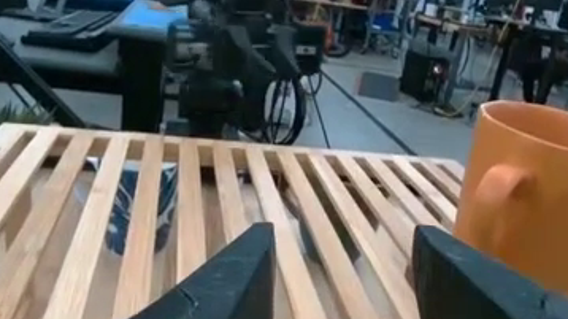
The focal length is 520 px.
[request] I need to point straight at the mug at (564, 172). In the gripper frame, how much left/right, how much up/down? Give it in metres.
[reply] 0.112 right, 0.032 down
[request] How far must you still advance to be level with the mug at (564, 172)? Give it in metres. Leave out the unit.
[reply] 0.123
